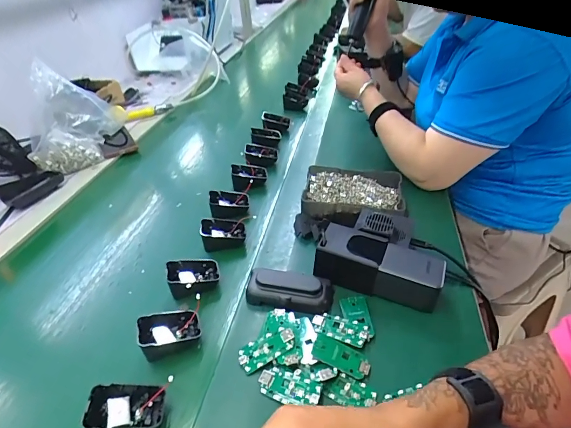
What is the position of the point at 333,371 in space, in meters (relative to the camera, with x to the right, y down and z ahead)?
(0.050, 0.165, 0.386)

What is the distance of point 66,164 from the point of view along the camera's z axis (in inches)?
30.77

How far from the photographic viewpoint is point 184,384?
40.5cm

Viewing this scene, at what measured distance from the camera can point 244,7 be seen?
1.65 metres

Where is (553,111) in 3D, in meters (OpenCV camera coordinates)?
(0.426, -0.164, 0.586)

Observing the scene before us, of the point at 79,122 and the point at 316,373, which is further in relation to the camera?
the point at 79,122

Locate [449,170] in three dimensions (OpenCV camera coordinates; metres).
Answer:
(0.291, -0.077, 0.652)

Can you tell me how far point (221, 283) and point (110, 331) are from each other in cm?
14.8

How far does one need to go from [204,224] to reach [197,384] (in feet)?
0.78

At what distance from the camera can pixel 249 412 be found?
36.1cm

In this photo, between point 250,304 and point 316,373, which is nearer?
point 316,373

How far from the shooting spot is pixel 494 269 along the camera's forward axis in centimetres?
73.4

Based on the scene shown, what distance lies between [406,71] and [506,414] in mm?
790

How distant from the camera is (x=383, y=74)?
0.88 meters

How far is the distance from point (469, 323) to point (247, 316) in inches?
10.78

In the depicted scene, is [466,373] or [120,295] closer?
[466,373]

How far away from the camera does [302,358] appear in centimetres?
39.8

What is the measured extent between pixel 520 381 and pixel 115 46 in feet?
4.62

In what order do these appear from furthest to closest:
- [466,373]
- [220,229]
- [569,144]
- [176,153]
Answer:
[176,153] → [569,144] → [220,229] → [466,373]

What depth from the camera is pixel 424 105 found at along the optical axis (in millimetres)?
758

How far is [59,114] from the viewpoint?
0.77 m

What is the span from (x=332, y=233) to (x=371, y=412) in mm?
247

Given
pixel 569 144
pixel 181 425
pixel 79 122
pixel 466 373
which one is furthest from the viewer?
pixel 79 122
